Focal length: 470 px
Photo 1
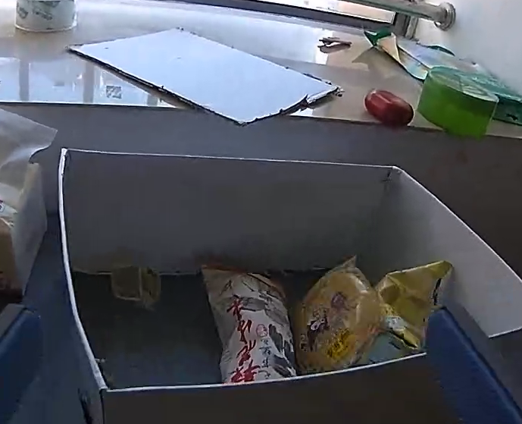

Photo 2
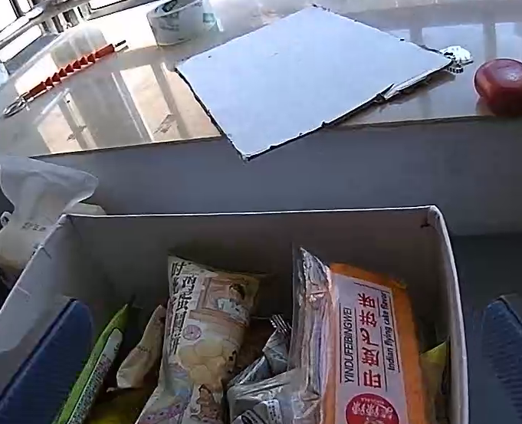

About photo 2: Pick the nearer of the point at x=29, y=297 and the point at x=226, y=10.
The point at x=29, y=297.
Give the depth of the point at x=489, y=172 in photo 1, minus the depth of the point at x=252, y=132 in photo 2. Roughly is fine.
9 inches.
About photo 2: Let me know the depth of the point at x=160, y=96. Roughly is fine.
Approx. 20 inches.
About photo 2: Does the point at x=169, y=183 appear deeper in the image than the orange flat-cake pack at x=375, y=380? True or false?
True.
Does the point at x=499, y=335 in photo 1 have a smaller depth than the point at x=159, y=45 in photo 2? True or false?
True.
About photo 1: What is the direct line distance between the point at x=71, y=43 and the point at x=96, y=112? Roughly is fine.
Approx. 8 inches.
